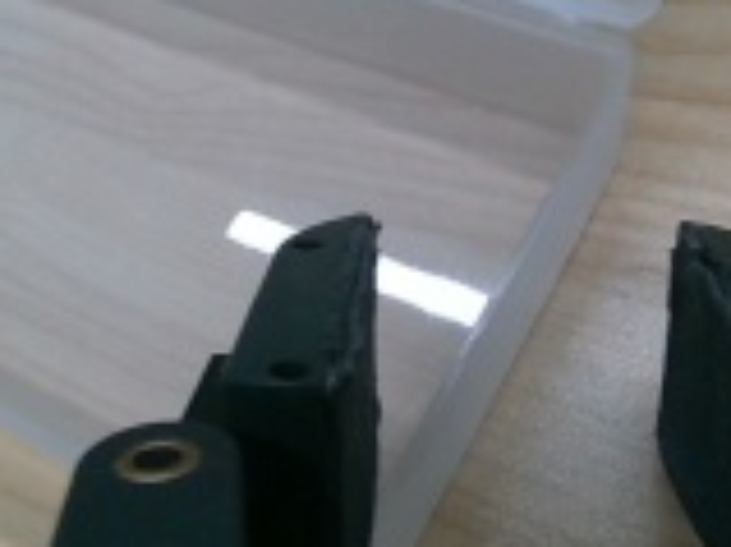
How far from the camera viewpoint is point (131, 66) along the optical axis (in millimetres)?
154

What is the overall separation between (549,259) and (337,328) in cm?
5.0

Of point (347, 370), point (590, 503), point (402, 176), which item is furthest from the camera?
point (402, 176)

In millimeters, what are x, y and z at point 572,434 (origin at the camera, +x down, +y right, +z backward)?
(19, 24, -114)

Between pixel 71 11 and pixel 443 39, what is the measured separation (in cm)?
6.1

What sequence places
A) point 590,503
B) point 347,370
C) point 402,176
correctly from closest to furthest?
point 347,370 < point 590,503 < point 402,176

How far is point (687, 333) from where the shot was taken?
0.297 feet

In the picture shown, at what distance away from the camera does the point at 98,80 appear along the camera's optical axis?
15.4 centimetres

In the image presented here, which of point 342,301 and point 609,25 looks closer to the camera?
point 342,301

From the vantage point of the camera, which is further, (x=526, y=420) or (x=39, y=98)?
(x=39, y=98)

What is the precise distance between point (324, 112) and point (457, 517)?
6.1 centimetres

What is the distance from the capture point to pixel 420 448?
0.116m

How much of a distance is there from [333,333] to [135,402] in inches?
2.10

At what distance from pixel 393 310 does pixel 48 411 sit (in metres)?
0.045

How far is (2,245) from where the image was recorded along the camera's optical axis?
14.2cm

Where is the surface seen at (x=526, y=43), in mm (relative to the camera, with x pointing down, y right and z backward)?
(-33, 23, -142)

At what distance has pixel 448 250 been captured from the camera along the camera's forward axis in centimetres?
12.8

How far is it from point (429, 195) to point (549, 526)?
0.047m

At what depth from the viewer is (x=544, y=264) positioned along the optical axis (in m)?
0.124

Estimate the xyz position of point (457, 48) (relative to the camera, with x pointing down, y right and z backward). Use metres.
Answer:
(-0.033, 0.014, -0.144)

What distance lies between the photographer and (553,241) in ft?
0.410

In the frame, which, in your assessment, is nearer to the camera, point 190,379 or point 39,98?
point 190,379

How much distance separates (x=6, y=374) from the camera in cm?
13.2
